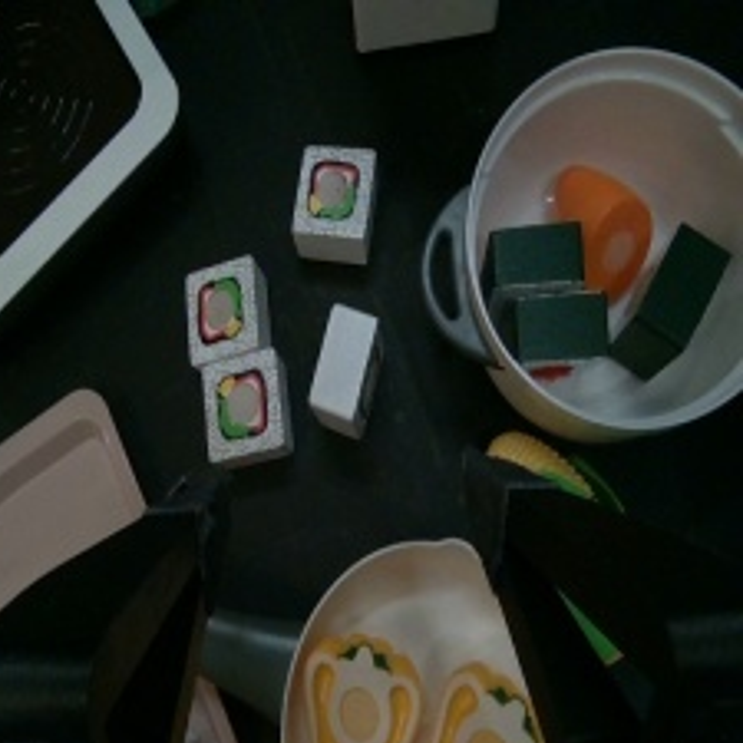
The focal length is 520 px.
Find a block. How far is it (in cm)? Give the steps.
Pixel: (335, 193)
Edges: (297, 201), (369, 207)
Size in the image = sqrt((369 - 297)^2 + (207 - 201)^2) = 72 px
Physical size: about 3.6 cm
Depth = focal length * physical size / size in the image = 520 * 3.6 / 72 = 26.0 cm
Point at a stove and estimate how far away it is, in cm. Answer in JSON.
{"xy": [18, 120], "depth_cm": 28.5}
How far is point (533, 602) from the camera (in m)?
0.118
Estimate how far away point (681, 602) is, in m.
0.075
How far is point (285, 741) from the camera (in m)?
0.204
